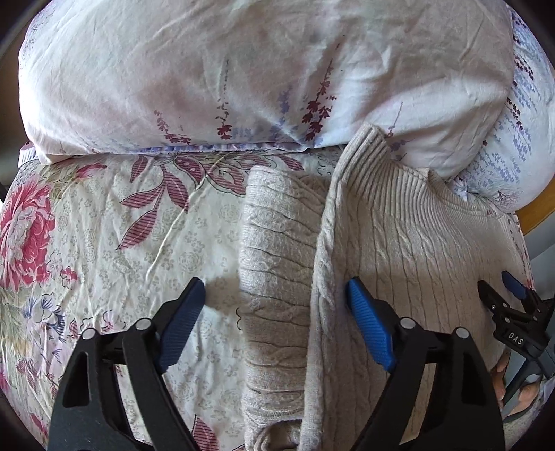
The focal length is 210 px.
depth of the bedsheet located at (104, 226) About 0.115 m from the camera.
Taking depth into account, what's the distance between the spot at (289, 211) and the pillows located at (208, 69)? It's about 0.092 m.
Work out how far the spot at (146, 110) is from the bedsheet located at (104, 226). Estimated: 0.084 m.
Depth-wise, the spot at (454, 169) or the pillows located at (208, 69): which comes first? The pillows located at (208, 69) is nearer.
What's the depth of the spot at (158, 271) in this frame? About 0.114 m from the camera.
